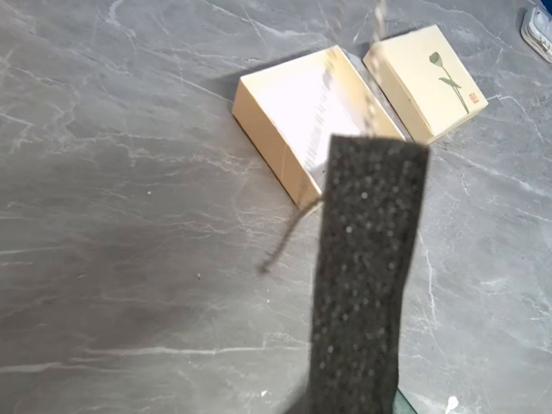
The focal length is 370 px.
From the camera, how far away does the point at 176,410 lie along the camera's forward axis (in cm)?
19.6

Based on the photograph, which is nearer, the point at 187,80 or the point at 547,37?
the point at 187,80

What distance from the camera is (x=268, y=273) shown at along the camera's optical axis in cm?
23.3

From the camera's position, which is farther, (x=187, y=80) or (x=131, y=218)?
(x=187, y=80)

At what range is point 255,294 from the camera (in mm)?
226

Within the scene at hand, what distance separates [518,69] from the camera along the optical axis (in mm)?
396

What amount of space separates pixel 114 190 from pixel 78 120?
0.043m

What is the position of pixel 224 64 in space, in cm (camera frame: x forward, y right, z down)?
(28.4, -3.3, -9.4)

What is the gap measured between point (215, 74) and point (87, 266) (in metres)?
0.142

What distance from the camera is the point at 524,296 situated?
0.278 metres

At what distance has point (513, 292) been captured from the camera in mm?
276

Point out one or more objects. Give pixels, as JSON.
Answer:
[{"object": "small clear case", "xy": [542, 34]}]

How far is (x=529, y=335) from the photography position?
26.4cm

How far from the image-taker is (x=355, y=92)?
0.905 feet

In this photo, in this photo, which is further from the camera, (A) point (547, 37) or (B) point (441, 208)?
(A) point (547, 37)

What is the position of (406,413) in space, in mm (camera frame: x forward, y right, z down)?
(183, 68, 102)
